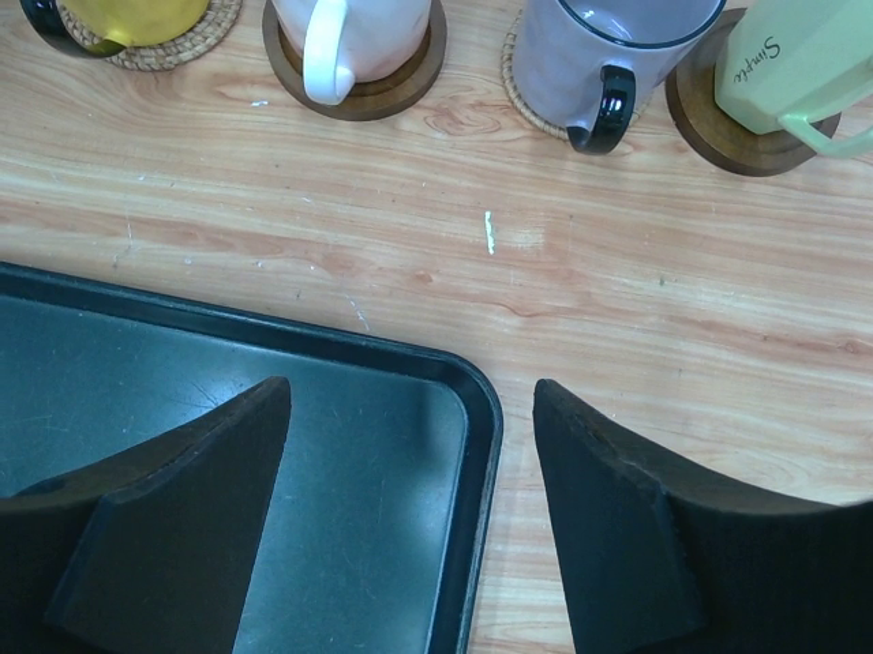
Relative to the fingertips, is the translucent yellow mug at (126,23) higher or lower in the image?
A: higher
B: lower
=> A
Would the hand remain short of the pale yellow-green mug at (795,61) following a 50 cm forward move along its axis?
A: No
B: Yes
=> A
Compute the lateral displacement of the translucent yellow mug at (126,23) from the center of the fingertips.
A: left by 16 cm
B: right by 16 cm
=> A
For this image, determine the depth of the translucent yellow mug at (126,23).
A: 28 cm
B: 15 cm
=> A
